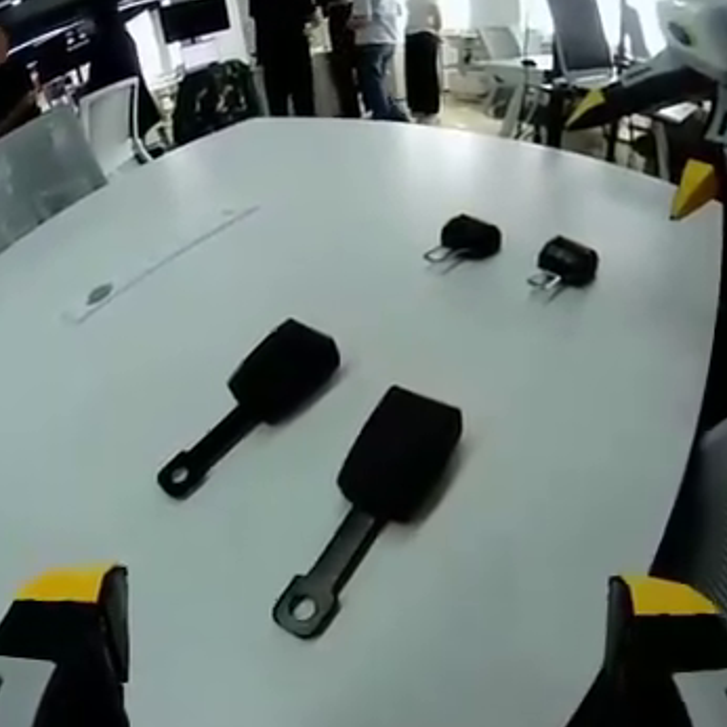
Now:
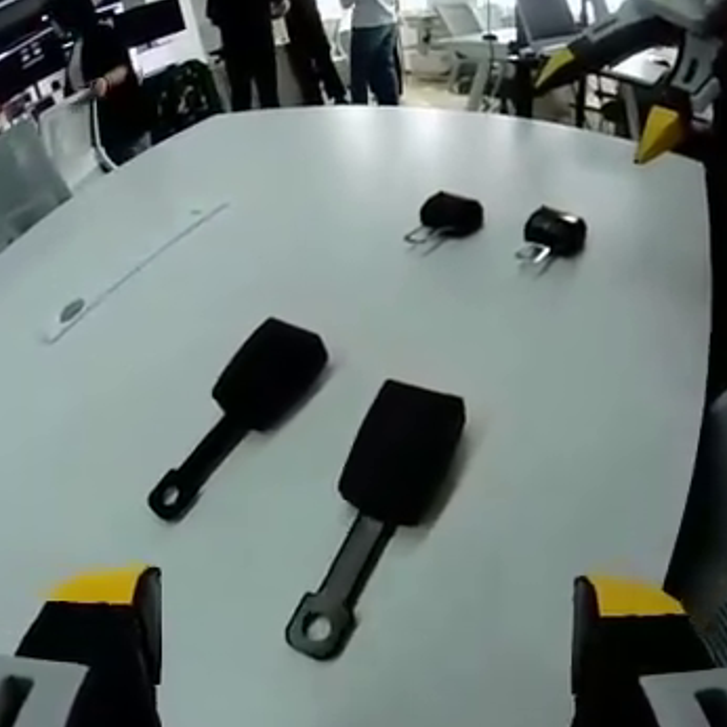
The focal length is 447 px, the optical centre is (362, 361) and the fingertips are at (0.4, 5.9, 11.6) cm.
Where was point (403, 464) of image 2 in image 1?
[399, 465]
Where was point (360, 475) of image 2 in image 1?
[358, 472]
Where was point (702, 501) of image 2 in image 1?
[682, 528]
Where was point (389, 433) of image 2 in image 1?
[389, 436]
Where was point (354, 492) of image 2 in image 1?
[350, 487]
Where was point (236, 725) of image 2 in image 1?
[216, 697]
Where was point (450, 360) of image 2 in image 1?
[457, 372]
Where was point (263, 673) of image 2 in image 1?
[248, 650]
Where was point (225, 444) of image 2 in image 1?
[237, 432]
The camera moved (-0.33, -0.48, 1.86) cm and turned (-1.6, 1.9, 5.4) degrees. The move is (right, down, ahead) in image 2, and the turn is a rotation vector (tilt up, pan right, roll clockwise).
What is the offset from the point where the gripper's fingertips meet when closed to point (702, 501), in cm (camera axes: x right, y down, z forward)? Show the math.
Same point in image 1: (682, 528)
Lens distortion: too large to triangulate
Depth by eye ≈ 20.4 cm
Right of the camera ≈ 20.7 cm
Down from the camera ≈ 8.5 cm
Offset = (right, down, depth) - fingertips = (20.7, 8.5, 20.4) - (0.4, 5.9, 11.6) = (20.3, 2.6, 8.8) cm
Between the fingers? no
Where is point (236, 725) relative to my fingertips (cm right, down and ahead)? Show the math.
Same point in image 1: (216, 697)
Lens distortion: too large to triangulate
Depth by eye ≈ 16.0 cm
Right of the camera ≈ -6.3 cm
Down from the camera ≈ 18.0 cm
Offset = (right, down, depth) - fingertips = (-6.3, 18.0, 16.0) - (0.4, 5.9, 11.6) = (-6.7, 12.1, 4.4) cm
Between the fingers? no
